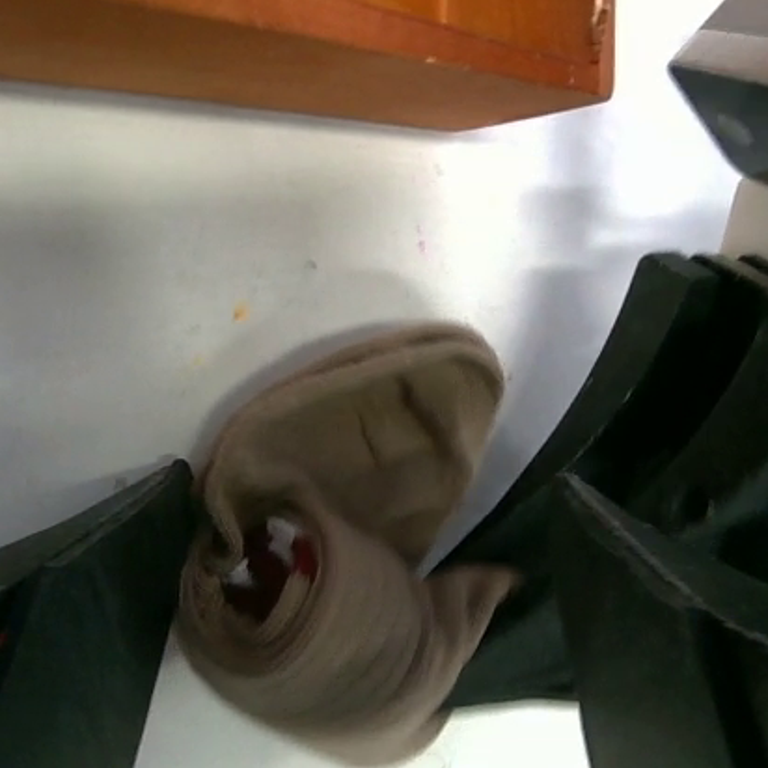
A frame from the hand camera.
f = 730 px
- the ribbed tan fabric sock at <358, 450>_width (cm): 7.5
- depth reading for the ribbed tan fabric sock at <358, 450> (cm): 17.3
